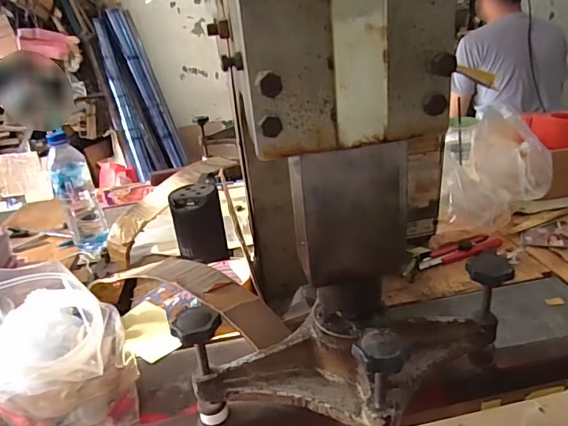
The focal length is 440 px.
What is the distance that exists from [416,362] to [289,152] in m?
0.209

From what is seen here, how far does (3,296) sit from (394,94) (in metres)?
0.459

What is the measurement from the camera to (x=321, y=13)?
0.231m

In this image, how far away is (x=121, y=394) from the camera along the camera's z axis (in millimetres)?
468

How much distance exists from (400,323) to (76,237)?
690mm

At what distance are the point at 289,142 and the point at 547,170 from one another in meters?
0.681

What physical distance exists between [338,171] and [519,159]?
0.663m

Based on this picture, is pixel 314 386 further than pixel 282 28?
Yes

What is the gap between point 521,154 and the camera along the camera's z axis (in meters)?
0.810

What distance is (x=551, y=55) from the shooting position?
5.533 feet

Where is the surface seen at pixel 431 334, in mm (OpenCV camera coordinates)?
(123, 100, 364)

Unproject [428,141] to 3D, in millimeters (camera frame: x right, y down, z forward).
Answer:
(193, -95, 584)

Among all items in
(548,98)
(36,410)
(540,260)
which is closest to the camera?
(36,410)

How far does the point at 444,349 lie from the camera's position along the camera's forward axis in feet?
1.186

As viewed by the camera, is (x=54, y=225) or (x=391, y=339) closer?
(x=391, y=339)

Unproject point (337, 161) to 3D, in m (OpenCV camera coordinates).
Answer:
(0.033, -0.032, 0.273)

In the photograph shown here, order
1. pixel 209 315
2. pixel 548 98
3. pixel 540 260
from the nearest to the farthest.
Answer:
pixel 209 315
pixel 540 260
pixel 548 98

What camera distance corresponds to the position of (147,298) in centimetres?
70.0

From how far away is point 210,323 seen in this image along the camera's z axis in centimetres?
32.1

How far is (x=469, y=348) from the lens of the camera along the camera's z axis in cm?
36.9

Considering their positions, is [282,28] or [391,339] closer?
[282,28]

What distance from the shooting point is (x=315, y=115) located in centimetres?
25.1

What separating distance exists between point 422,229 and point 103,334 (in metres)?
0.437
